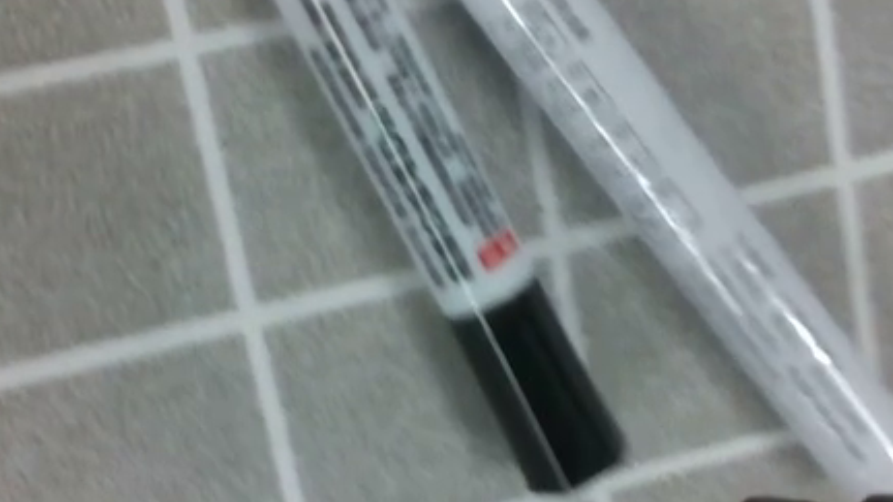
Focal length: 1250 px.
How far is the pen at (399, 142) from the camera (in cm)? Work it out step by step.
True size ≈ 1.4 cm
Edge pixels: (362, 162), (455, 113)
Size in pixels = sqrt((455 - 362)^2 + (162 - 113)^2) = 105 px
Depth = focal length * true size / size in pixels = 1250 * 1.4 / 105 = 16.7 cm
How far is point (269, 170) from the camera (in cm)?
18.0
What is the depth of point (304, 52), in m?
0.17
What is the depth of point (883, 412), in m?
0.19
